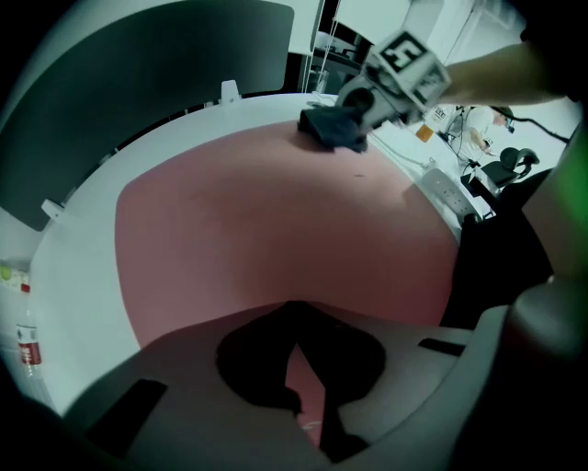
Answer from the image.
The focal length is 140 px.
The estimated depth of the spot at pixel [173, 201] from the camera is twelve centimetres.
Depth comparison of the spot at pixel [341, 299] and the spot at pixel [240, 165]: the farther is the spot at pixel [240, 165].
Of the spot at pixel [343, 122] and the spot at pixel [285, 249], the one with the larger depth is the spot at pixel [343, 122].
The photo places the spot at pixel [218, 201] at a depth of thirteen centimetres.
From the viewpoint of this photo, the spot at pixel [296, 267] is eleven centimetres away.
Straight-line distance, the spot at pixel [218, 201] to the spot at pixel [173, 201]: five centimetres.
